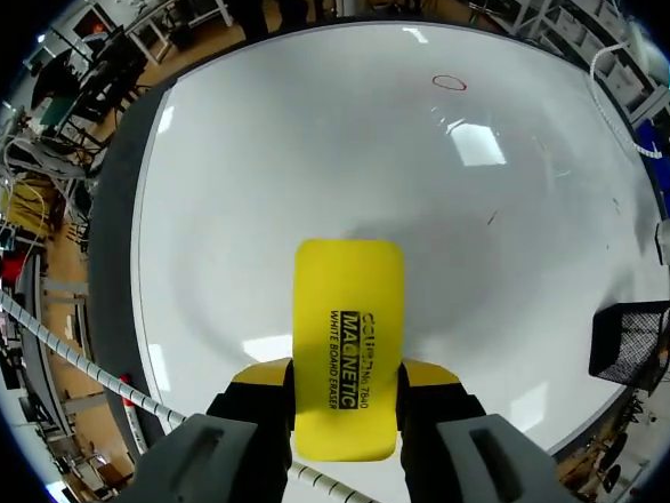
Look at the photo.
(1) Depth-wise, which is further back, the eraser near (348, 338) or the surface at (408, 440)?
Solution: the eraser near (348, 338)
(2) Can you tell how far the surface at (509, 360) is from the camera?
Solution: 137 mm
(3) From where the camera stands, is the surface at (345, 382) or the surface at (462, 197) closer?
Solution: the surface at (345, 382)
